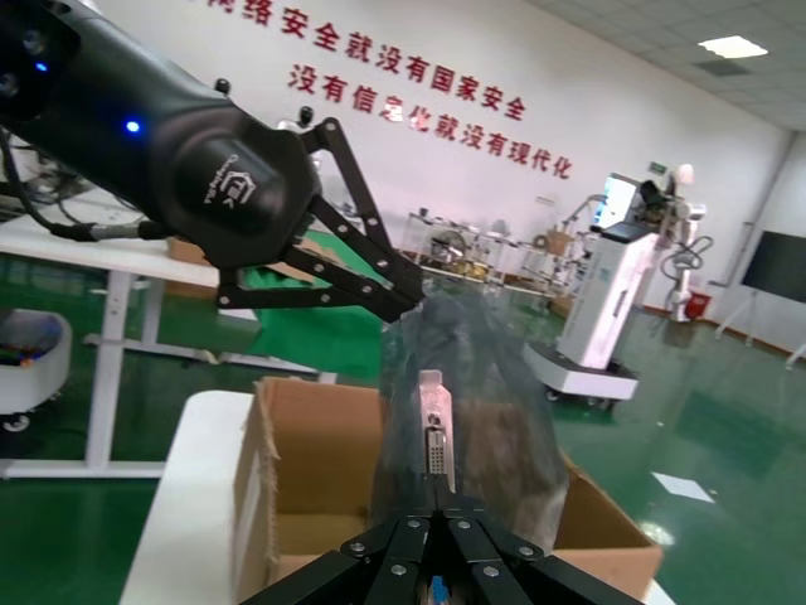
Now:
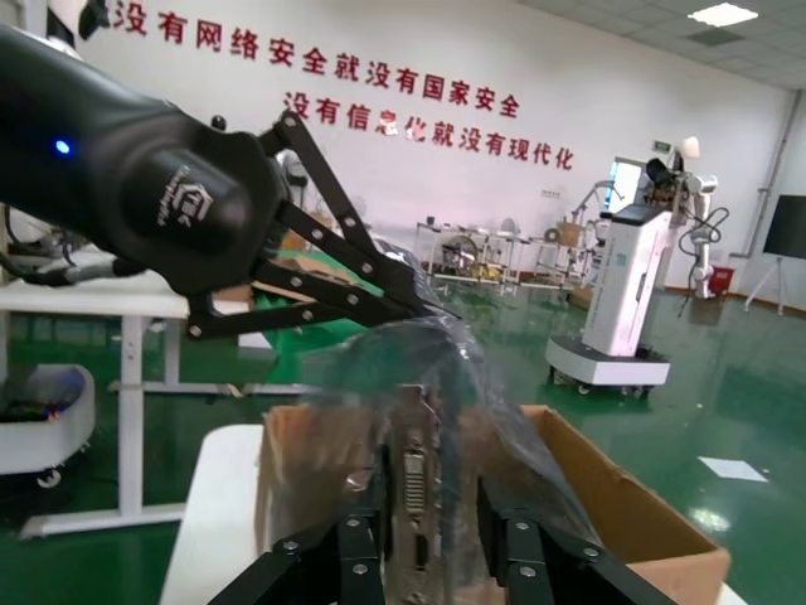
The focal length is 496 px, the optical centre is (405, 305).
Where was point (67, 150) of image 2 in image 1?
[135, 130]
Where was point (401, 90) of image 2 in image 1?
[410, 77]
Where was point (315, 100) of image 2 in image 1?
[323, 76]
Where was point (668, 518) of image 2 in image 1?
[614, 515]
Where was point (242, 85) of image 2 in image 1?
[251, 50]
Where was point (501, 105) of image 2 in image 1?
[508, 106]
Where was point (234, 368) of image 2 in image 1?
[213, 335]
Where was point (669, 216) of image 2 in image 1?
[655, 238]
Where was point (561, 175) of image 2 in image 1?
[556, 184]
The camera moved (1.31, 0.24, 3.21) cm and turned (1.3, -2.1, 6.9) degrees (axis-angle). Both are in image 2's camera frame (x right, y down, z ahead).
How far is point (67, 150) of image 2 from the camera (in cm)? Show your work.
Same point in image 1: (135, 130)
Lens distortion: small
Without the rotation = (135, 130) rotated by (-1.3, 2.1, -6.9) degrees = (142, 177)
Parallax in x = 142 − 67 = 75 px
Pixels from centre = 142 − 405 = -263 px
Depth = (focal length × move right − pixels from centre × move ahead) / parallax = (496 × 1.31 − (-263) × 3.21) / 75 = (649.76 − (-844.23)) / 75 = 1493.99 / 75 = 19.9 cm
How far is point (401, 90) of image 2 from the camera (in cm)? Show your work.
Same point in image 1: (410, 77)
Lens distortion: small
Without the rotation = (410, 77) rotated by (-1.3, 2.1, -6.9) degrees = (402, 90)
Parallax in x = 402 − 401 = 1 px, too small to triangulate
Estimated depth ≈ 584.8 cm
